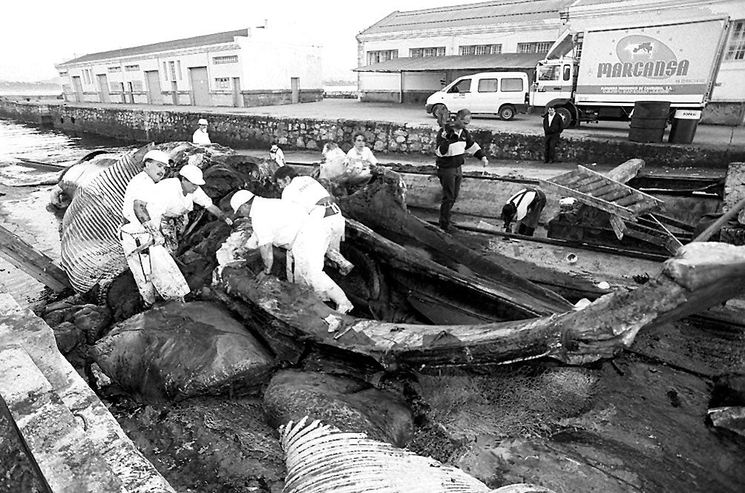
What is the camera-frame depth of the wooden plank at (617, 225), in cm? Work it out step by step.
Edge pixels: (611, 214), (622, 239)
Actual size across the line of sight ≈ 29.4 cm
Size in pixels = √((622 − 611)² + (239 − 214)²) = 27 px
Focal length ≈ 450 px
Depth = focal length × actual size / size in pixels = 450 × 29.4 / 27 = 490.0 cm
